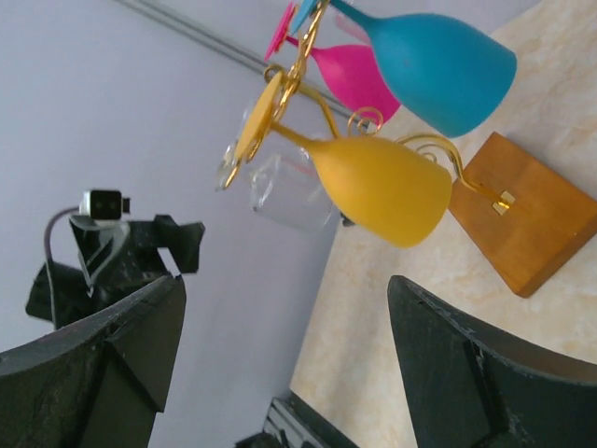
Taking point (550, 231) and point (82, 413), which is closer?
point (82, 413)

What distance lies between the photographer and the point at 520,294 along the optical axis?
433 mm

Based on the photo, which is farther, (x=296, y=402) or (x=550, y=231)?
(x=296, y=402)

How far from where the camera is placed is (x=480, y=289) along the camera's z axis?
1.650 feet

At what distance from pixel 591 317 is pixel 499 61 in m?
0.251

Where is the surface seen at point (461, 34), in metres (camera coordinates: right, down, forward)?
(0.125, -0.146, 0.310)

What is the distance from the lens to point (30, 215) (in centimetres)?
78.6

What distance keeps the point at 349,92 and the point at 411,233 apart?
224 millimetres

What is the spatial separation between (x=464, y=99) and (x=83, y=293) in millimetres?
471

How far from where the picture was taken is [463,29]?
0.315 metres

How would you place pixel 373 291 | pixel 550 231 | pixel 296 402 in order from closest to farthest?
pixel 550 231 → pixel 373 291 → pixel 296 402

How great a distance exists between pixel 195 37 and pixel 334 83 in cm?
56.6

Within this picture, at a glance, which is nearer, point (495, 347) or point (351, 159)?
point (495, 347)

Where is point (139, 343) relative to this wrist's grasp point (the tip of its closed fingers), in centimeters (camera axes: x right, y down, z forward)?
(-3.5, 0.9, -4.6)

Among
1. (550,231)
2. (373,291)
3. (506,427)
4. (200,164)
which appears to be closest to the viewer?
(506,427)

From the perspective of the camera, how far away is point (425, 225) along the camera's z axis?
337 mm

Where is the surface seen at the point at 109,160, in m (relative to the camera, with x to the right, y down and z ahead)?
(-0.398, -0.135, 0.843)

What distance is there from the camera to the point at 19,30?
799mm

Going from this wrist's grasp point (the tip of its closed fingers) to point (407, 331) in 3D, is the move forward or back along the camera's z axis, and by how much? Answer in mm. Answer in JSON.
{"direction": "back", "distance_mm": 25}

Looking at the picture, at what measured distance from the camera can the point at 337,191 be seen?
0.334m

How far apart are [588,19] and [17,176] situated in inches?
38.31

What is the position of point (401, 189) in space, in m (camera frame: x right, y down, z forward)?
(0.082, -0.027, 0.324)

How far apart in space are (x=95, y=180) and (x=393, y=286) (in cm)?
83.3

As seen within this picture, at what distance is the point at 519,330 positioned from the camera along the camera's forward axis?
43.6cm

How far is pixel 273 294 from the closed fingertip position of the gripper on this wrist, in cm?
81.5

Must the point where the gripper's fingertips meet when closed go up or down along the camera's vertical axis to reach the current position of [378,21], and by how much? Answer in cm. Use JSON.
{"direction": "up", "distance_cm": 18.3}

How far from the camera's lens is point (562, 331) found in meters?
0.392
